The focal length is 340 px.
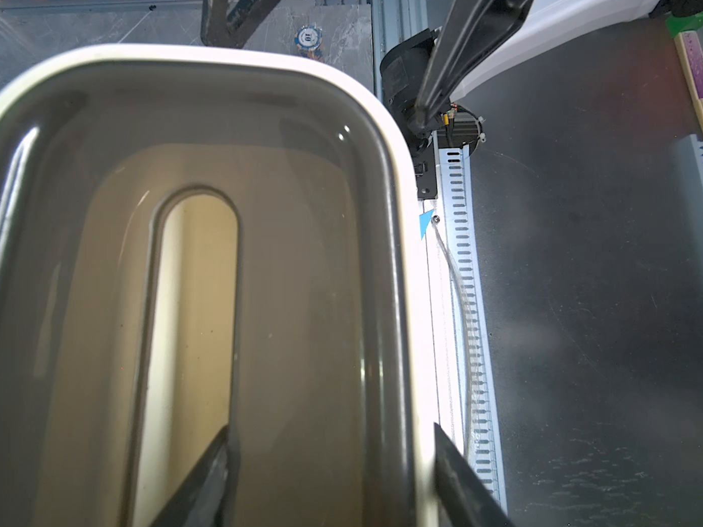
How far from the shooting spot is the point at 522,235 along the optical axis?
49.6 centimetres

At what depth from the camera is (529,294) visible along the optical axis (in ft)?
1.585

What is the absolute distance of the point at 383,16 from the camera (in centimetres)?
54.6

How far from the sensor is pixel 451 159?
1.678 ft

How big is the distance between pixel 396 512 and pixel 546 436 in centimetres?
47.5

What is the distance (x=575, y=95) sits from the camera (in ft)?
1.750

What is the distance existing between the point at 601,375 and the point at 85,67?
58.1 cm

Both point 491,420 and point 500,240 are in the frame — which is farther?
point 500,240

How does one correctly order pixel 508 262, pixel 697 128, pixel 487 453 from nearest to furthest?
1. pixel 487 453
2. pixel 508 262
3. pixel 697 128

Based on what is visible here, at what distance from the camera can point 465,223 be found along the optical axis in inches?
19.55

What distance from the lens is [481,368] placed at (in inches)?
18.34

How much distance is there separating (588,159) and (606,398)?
31.3 cm

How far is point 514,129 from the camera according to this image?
1.711 feet

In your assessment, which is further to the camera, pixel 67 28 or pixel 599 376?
pixel 67 28

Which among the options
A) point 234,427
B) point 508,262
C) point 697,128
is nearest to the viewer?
point 234,427

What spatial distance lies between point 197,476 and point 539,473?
0.502m

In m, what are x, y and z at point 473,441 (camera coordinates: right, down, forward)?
(0.153, 0.212, 0.452)

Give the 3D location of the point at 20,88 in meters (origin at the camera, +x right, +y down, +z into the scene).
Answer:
(-0.080, -0.040, 0.076)

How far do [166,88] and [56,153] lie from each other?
33 mm

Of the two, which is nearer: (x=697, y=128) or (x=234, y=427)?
(x=234, y=427)

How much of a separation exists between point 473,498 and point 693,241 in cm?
62.7

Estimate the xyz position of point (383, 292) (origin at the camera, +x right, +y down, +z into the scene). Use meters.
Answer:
(0.007, 0.007, 0.085)

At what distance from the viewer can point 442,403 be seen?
0.458 meters
